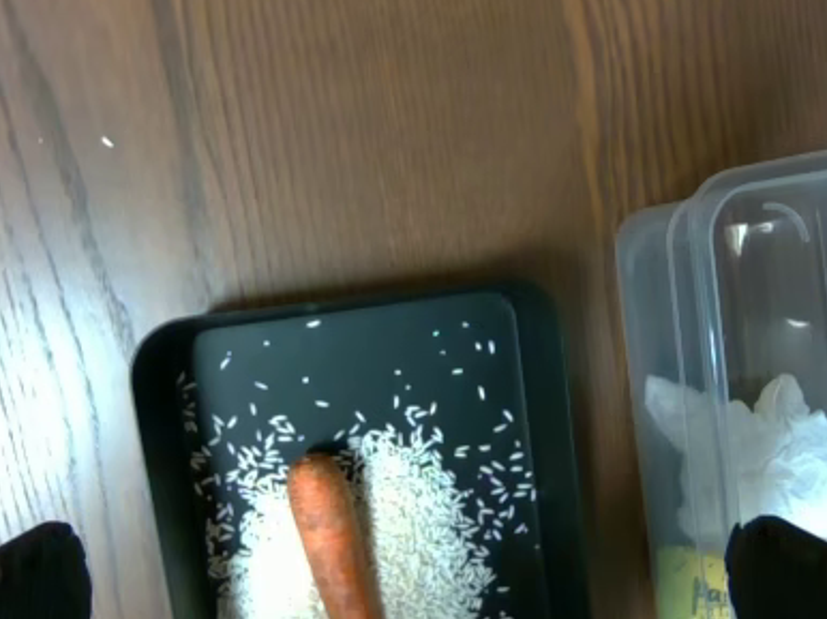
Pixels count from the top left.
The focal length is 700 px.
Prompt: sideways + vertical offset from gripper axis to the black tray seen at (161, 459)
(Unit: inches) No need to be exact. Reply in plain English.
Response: To line the gripper up with the black tray seen at (161, 459) in its own frame, it should move 4 inches to the left and 5 inches down.

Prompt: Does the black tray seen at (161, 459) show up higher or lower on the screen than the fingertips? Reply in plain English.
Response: In the picture, the black tray seen at (161, 459) appears higher than the fingertips.

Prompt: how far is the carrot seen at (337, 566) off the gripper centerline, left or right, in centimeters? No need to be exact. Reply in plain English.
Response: The lateral move that lines the hand up with the carrot seen at (337, 566) is 3 centimeters to the left.

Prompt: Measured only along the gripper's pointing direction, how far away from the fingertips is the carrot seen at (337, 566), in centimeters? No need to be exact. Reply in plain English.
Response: The gripper's remaining advance to be level with the carrot seen at (337, 566) is 17 centimeters.

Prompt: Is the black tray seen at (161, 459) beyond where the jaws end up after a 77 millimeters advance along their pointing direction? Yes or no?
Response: Yes

